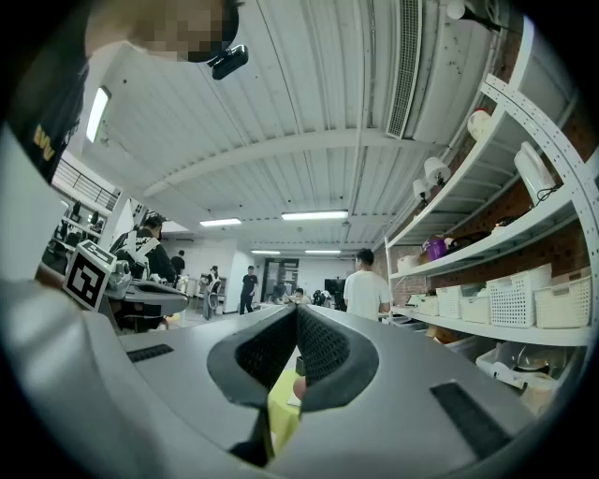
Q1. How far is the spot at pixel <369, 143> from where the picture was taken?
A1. Estimated at 1.28 m.

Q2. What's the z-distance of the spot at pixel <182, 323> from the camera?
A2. The depth is 2.24 m.

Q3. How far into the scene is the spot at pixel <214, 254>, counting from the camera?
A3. The spot at pixel <214, 254> sits about 4.84 m away.

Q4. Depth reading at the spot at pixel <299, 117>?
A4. It's roughly 1.29 m from the lens.

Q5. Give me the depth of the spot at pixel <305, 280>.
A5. Roughly 5.30 m.

